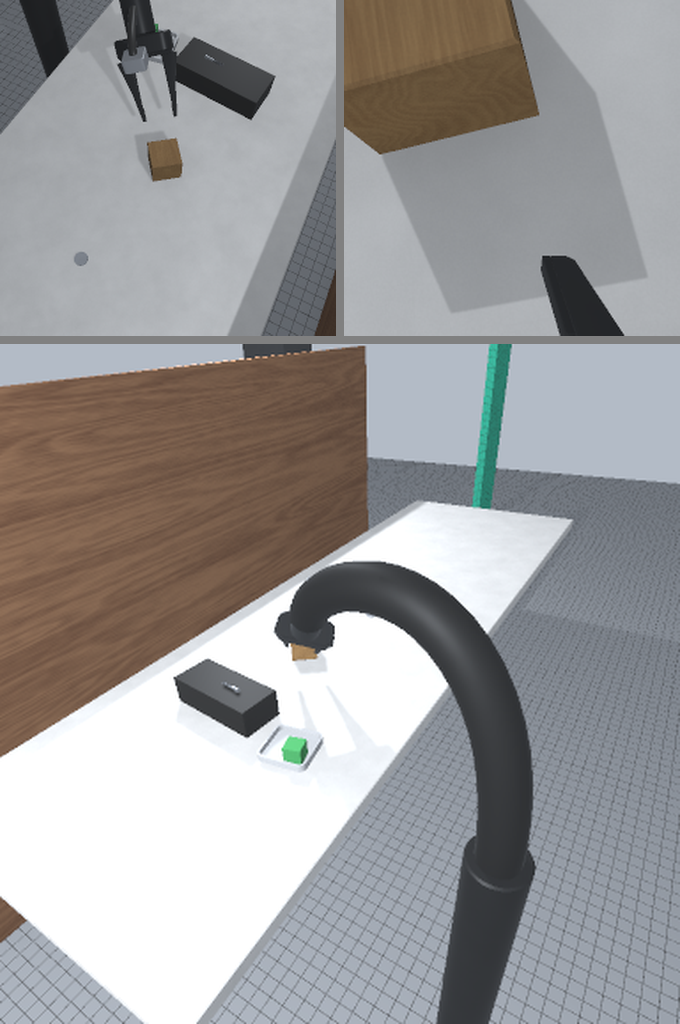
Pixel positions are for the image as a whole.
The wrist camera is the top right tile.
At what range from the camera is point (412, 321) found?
0.591 feet

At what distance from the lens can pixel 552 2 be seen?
0.659 feet

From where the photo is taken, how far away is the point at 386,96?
0.496 feet

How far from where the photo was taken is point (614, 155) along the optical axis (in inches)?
7.29

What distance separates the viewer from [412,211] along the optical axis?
7.43 inches

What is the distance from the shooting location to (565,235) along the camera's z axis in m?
0.181

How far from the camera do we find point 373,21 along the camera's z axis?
14.5cm
